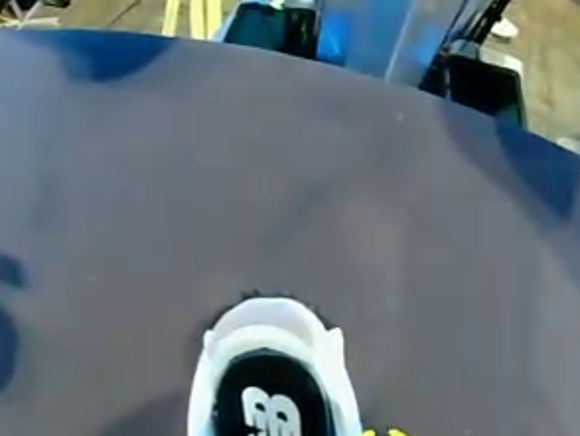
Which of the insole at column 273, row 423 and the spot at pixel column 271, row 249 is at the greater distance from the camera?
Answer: The spot at pixel column 271, row 249
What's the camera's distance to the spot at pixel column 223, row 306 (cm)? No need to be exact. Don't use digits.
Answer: Twenty-nine centimetres
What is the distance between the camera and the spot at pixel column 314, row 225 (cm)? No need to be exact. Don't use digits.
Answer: Thirty-one centimetres
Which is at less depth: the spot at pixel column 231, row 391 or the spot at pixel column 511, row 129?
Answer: The spot at pixel column 231, row 391
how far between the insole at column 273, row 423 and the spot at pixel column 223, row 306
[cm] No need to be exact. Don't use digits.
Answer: Eleven centimetres
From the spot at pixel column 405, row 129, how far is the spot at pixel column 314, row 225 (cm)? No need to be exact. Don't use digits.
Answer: Twelve centimetres
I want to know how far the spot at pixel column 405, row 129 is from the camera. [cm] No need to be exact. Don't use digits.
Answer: Thirty-five centimetres
